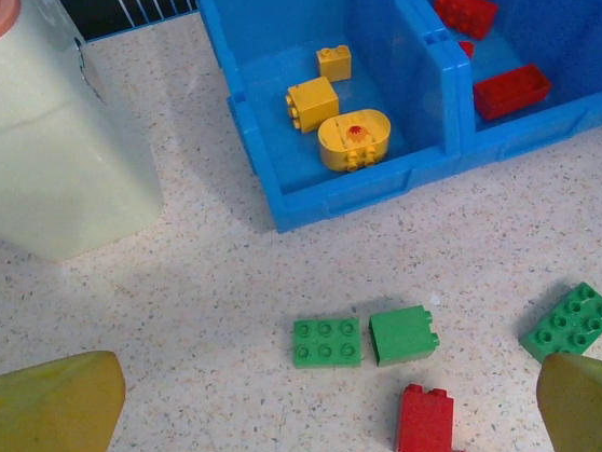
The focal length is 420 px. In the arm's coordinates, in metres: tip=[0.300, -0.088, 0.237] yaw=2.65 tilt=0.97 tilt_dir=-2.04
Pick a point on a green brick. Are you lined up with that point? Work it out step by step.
Green brick: at (325, 343)
Where the gripper would land if lowered vertically: (340, 426)
Gap right in the image ≈ -0.010 m
Gap up in the image ≈ 0.053 m
Image right, in the arm's axes = (cos(yaw), sin(yaw)) = (cos(2.65), sin(2.65)) = (-0.882, 0.472)
Image up, in the arm's axes = (-sin(yaw), cos(yaw)) = (-0.472, -0.882)
Move = gap right × image right + gap up × image up = -0.010 × (-0.882, 0.472) + 0.053 × (-0.472, -0.882) = (-0.016, -0.051) m
Goal = tip + move = (0.300, -0.088) + (-0.016, -0.051) = (0.284, -0.139) m
Distance to move = √((-0.016)² + (-0.051)²) = 0.053 m
Lined up (within 0.02 m)? 0.053 ≥ 0.02, so no
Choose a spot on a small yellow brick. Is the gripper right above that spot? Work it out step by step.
Small yellow brick: at (313, 100)
Where the gripper would land if lowered vertically: (340, 426)
Gap right in the image ≈ -0.020 m
Gap up in the image ≈ 0.265 m
Image right, in the arm's axes = (cos(yaw), sin(yaw)) = (cos(2.65), sin(2.65)) = (-0.882, 0.472)
Image up, in the arm's axes = (-sin(yaw), cos(yaw)) = (-0.472, -0.882)
Move = gap right × image right + gap up × image up = -0.020 × (-0.882, 0.472) + 0.265 × (-0.472, -0.882) = (-0.107, -0.243) m
Goal = tip + move = (0.300, -0.088) + (-0.107, -0.243) = (0.193, -0.331) m
Distance to move = √((-0.107)² + (-0.243)²) = 0.266 m
Lined up (within 0.02 m)? 0.266 ≥ 0.02, so no
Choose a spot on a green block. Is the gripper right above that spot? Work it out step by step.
Green block: at (584, 314)
Where the gripper would land if lowered vertically: (340, 426)
Gap right in the image ≈ 0.175 m
Gap up in the image ≈ 0.071 m
Image right, in the arm's axes = (cos(yaw), sin(yaw)) = (cos(2.65), sin(2.65)) = (-0.882, 0.472)
Image up, in the arm's axes = (-sin(yaw), cos(yaw)) = (-0.472, -0.882)
Move = gap right × image right + gap up × image up = 0.175 × (-0.882, 0.472) + 0.071 × (-0.472, -0.882) = (-0.188, 0.020) m
Goal = tip + move = (0.300, -0.088) + (-0.188, 0.020) = (0.112, -0.068) m
Distance to move = √((-0.188)² + 0.020²) = 0.189 m
Lined up (within 0.02 m)? 0.189 ≥ 0.02, so no
